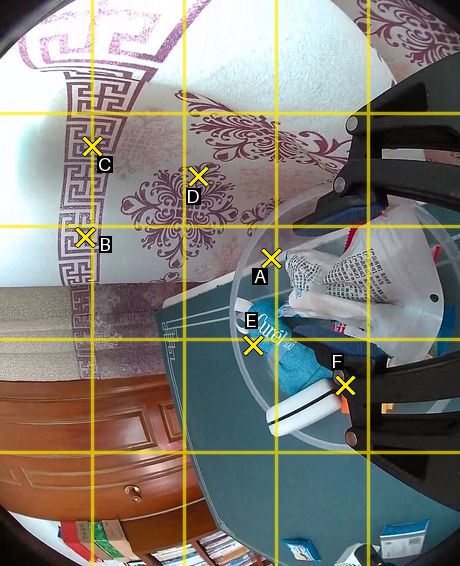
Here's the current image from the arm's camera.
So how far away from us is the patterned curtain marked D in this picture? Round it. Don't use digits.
Eight inches.
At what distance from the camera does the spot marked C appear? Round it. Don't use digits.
Five inches.
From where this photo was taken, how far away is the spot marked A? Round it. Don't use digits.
Nine inches.
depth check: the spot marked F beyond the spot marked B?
Nope.
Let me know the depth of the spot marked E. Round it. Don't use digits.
Nine inches.
